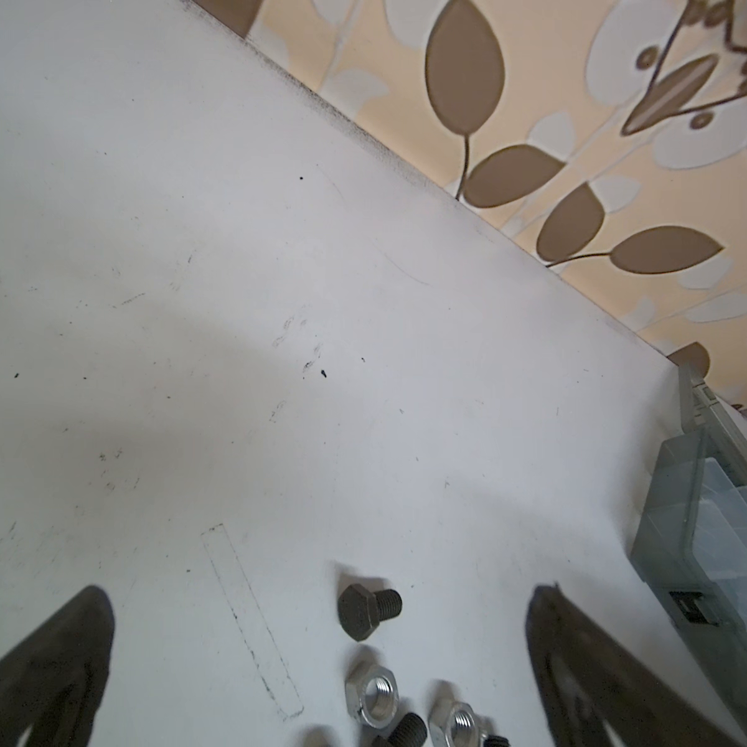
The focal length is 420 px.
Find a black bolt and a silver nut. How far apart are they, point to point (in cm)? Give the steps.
Black bolt: at (366, 608), depth ≈ 21.1 cm
Silver nut: at (370, 686), depth ≈ 20.8 cm
Difference in the image plane ≈ 3.5 cm
Depth difference = 21.1 − 20.8 = 0.3 cm
Total distance = √(difference in the image plane² + depth difference²) = √(3.5² + 0.3²) = 3.5 cm
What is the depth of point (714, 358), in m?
0.60
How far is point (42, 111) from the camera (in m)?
0.25
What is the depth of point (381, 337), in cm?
32.1
